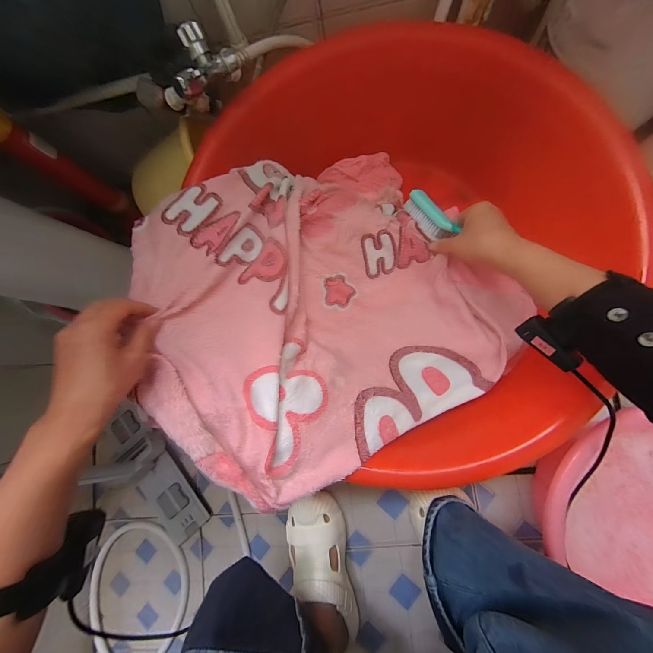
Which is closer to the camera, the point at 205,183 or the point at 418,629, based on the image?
the point at 205,183

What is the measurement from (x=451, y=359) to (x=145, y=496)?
81.4cm

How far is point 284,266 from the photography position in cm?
41.1

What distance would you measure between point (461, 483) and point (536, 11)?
2.208ft

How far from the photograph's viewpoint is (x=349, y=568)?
51.7 cm

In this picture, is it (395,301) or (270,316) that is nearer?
(270,316)

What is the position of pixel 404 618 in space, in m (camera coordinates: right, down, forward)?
(0.139, 0.523, 0.500)

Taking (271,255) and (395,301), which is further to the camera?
(395,301)

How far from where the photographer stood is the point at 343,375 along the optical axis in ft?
1.365

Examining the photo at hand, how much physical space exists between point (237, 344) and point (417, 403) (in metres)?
0.275

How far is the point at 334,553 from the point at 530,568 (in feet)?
1.094

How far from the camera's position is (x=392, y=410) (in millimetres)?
405

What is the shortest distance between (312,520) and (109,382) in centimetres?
40.7

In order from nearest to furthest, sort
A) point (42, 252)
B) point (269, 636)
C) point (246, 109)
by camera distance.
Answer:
1. point (269, 636)
2. point (246, 109)
3. point (42, 252)

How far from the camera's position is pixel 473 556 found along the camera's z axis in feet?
1.076

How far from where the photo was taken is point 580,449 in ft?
1.173

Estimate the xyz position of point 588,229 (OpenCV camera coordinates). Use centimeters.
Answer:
(36.9, -13.6, 39.2)

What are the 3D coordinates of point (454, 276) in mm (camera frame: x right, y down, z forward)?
(205, -80, 447)

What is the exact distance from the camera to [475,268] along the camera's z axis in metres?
0.431

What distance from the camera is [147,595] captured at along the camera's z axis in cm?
70.9

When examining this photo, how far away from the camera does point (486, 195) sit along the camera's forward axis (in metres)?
0.504

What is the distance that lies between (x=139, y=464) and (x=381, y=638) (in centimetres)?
62.3

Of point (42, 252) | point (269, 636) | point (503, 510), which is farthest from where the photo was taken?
point (42, 252)
